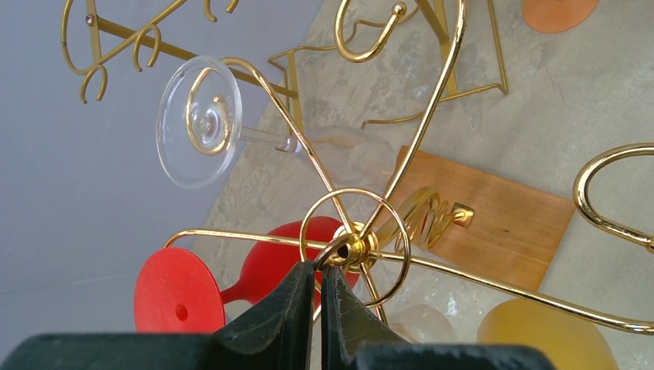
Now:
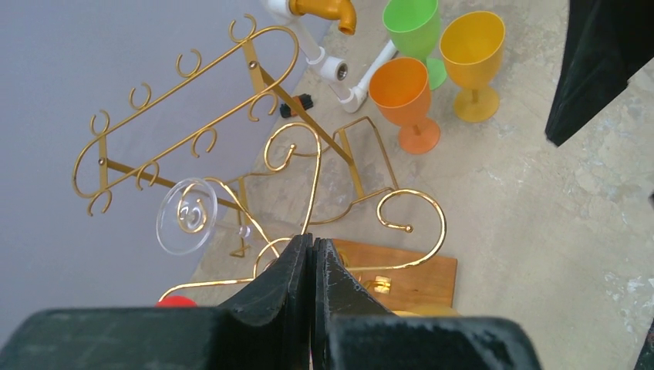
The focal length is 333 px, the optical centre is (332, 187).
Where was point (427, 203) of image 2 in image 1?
[548, 111]
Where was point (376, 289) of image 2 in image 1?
[452, 217]
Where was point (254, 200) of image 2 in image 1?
[306, 82]
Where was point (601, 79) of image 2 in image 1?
moved
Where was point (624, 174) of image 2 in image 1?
out of view
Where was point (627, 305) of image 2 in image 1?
out of view
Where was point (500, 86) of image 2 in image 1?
out of view
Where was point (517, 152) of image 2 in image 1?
out of view
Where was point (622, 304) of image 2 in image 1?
out of view
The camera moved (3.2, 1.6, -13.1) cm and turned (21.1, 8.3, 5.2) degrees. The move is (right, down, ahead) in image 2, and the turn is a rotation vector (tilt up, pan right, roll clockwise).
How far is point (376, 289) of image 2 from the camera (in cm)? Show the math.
Match in image 1: (452, 217)
Lens distortion: small
With the camera's turn undone = (452, 217) rotated by (-21.1, -8.3, -5.2) degrees = (417, 337)
Disparity in y = 337 - 289 = 48 px
Pixels from centre = 337 - 187 = 150 px
Depth = (focal length * move down - pixels from centre * move ahead) / disparity = (333 * 1.6 - 150 * (-13.1)) / 48 = (532.8 - (-1965)) / 48 = 2497.8 / 48 = 52.0 cm
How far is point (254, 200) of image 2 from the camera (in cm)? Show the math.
Match in image 1: (306, 82)
Lens distortion: small
With the camera's turn undone = (306, 82) rotated by (-21.1, -8.3, -5.2) degrees = (255, 212)
Disparity in y = 212 - 200 = 12 px
Pixels from centre = 212 - 187 = 25 px
Depth = (focal length * move down - pixels from centre * move ahead) / disparity = (333 * 1.6 - 25 * (-13.1)) / 12 = (532.8 - (-327.5)) / 12 = 860.3 / 12 = 71.7 cm
